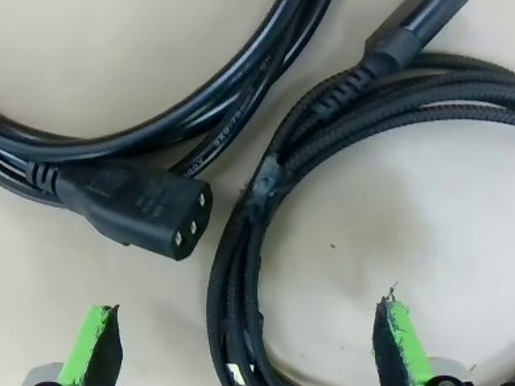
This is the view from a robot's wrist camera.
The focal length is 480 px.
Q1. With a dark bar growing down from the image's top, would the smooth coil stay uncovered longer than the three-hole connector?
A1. No.

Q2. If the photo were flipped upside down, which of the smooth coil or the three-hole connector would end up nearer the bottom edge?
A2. The smooth coil.

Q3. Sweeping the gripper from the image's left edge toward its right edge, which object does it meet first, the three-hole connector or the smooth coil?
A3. The three-hole connector.

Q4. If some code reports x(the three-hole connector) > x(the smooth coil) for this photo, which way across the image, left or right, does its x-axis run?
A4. Left.

